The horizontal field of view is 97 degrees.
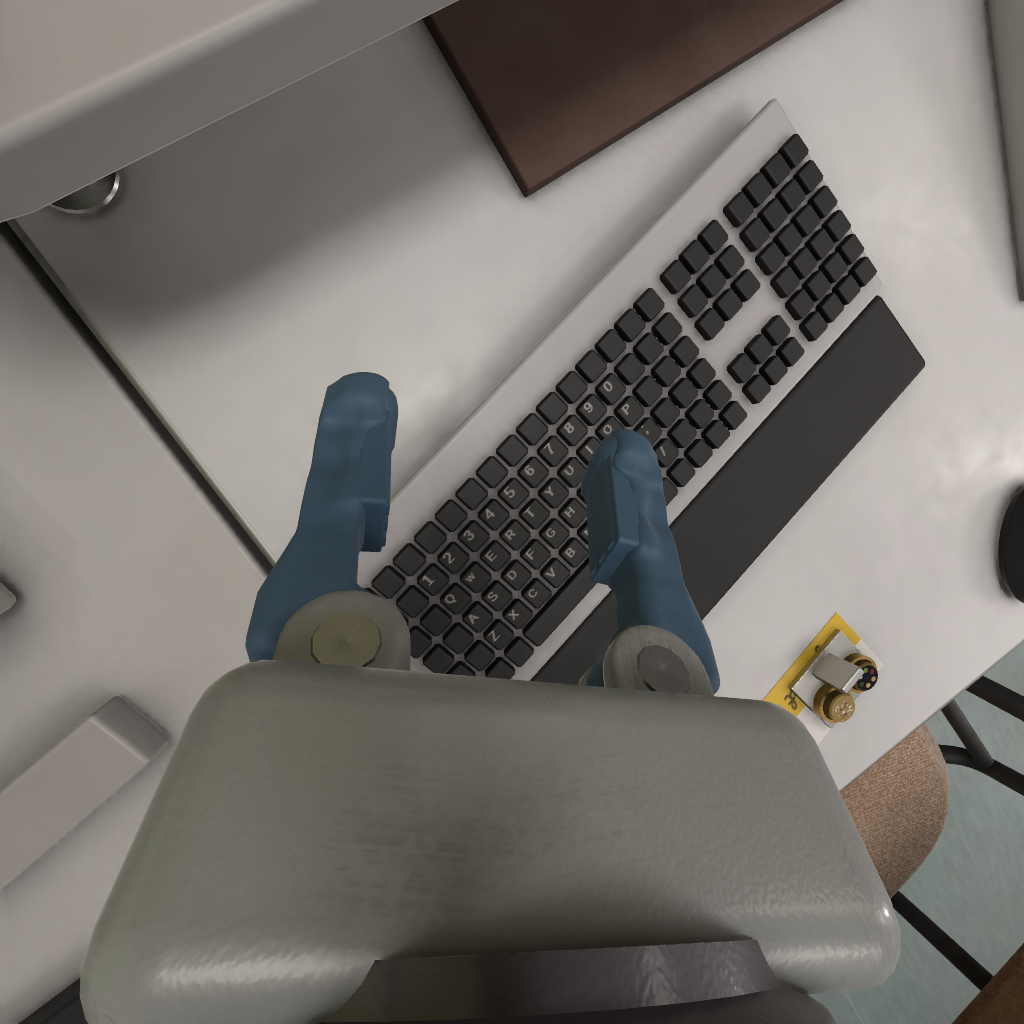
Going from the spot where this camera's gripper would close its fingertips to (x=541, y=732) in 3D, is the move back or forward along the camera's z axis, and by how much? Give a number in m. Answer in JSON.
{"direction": "back", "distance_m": 0.075}

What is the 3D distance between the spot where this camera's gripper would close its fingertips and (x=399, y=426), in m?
0.193

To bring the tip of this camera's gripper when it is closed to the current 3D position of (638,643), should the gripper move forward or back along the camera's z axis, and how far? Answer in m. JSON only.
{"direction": "back", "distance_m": 0.045}

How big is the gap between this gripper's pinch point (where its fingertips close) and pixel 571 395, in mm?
181

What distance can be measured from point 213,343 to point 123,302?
0.164 feet

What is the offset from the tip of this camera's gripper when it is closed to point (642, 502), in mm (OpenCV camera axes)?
(35, 17, -15)

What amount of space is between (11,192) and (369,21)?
12.7 centimetres

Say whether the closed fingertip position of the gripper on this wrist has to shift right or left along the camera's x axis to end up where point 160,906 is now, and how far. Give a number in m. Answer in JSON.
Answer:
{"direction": "left", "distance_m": 0.021}

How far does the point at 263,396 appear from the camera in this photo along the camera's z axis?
0.279m

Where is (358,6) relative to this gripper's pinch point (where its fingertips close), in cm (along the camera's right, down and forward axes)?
(-4.6, -14.6, 2.6)

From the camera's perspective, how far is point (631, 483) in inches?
4.32

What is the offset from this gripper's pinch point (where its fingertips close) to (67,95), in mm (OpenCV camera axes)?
(-122, -98, 5)

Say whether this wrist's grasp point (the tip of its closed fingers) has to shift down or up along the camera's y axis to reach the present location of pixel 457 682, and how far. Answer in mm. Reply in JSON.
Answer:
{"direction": "down", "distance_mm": 38}

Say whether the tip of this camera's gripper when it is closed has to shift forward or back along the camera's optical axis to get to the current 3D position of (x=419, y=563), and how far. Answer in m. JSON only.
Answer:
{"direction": "forward", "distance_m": 0.159}

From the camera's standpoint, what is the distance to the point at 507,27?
0.274m

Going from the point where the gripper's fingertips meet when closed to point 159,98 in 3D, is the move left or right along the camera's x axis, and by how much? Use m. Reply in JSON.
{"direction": "left", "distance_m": 0.104}

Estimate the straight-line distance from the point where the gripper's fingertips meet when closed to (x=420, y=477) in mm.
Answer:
167

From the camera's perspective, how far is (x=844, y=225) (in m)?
0.319

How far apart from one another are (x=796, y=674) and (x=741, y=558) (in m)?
0.126

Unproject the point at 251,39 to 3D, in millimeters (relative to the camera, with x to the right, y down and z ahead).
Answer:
(-80, -145, 138)
